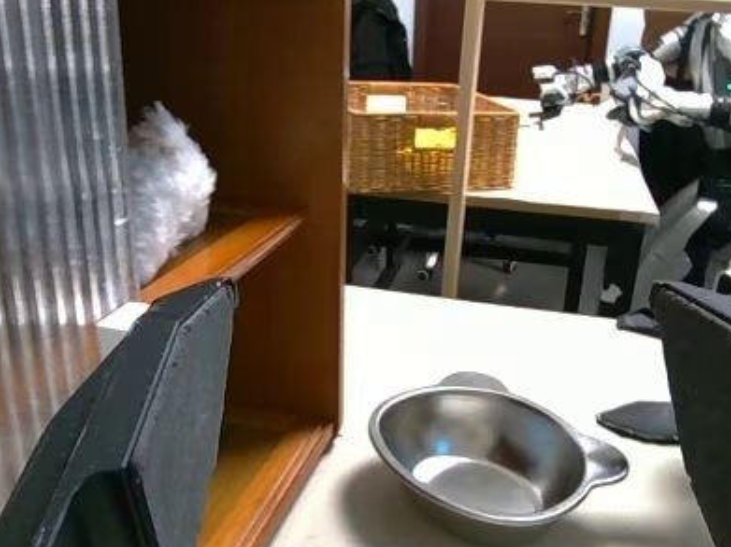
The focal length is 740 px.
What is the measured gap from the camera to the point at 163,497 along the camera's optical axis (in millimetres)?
78

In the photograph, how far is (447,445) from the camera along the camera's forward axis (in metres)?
0.50

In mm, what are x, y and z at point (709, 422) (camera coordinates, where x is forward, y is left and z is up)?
(93, -44, -19)

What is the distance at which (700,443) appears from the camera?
0.10m

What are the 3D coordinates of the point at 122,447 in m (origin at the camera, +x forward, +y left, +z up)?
(0.072, 0.023, -0.017)

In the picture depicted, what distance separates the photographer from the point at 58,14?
0.701 feet

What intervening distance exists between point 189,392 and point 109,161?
0.18 m

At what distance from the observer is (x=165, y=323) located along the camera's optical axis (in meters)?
0.09

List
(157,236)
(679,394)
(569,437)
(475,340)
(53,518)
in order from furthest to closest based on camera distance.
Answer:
(475,340)
(569,437)
(157,236)
(679,394)
(53,518)

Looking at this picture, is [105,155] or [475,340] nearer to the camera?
[105,155]

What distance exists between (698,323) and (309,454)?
0.41 m

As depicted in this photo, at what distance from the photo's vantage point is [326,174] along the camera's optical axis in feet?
1.49

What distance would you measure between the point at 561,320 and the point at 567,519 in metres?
0.33

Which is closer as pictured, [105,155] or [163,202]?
[105,155]

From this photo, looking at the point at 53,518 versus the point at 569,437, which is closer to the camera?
the point at 53,518

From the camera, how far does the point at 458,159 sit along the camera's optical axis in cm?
111.5

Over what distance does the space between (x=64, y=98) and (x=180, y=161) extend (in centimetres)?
14.7

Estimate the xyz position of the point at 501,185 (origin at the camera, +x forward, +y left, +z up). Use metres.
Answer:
(1.272, -0.237, 0.152)

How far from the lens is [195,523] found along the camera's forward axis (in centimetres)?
8.8

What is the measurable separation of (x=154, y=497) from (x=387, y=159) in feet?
3.90

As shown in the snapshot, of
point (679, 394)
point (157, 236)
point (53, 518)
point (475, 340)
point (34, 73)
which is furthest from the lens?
point (475, 340)

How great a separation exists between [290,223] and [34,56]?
0.806 feet

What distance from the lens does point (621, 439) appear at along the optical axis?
51.6 cm
